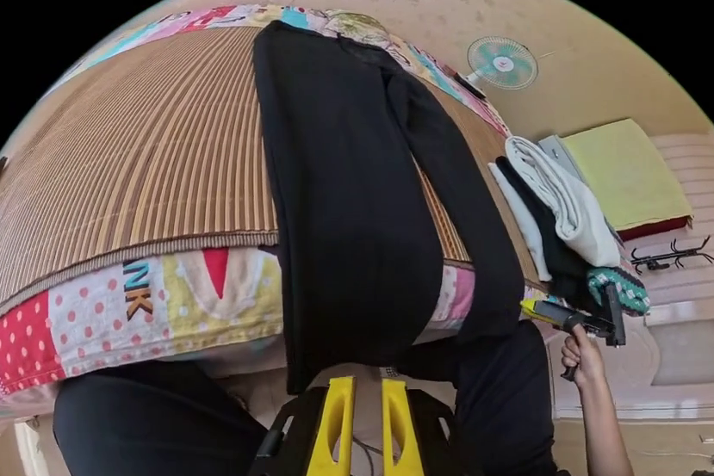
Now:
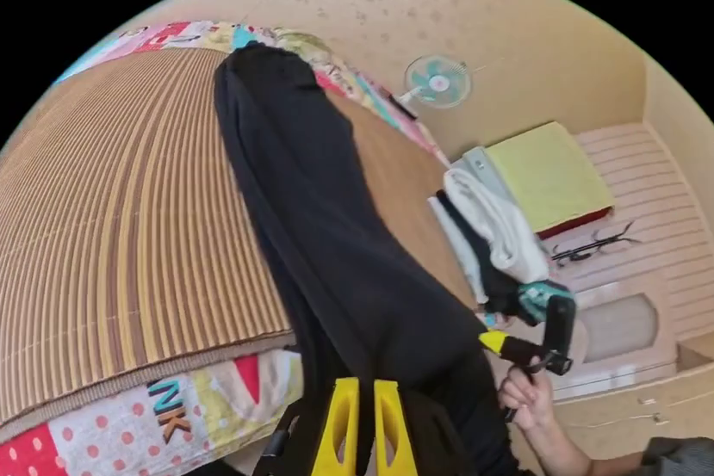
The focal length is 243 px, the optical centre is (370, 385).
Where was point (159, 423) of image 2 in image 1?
[126, 299]
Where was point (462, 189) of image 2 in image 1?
[524, 157]
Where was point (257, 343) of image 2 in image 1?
[232, 238]
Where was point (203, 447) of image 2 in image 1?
[163, 333]
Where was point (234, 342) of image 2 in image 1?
[208, 233]
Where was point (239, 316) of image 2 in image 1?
[220, 214]
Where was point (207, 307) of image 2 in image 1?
[193, 206]
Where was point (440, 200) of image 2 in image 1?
[501, 166]
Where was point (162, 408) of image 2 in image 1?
[131, 286]
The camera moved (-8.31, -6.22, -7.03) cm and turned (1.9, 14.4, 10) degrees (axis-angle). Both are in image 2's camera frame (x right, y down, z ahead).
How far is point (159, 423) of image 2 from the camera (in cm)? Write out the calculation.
Match in image 1: (126, 299)
Lens distortion: too large to triangulate
Depth by eye ≈ 15.2 cm
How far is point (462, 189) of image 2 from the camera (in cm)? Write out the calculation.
Match in image 1: (524, 157)
Lens distortion: too large to triangulate
Depth by eye ≈ 53.0 cm
